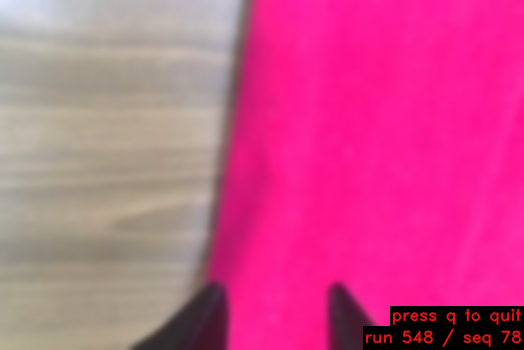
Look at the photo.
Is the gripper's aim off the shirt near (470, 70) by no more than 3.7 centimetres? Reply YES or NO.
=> NO
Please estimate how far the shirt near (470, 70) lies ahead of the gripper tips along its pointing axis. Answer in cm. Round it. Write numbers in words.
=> ten centimetres
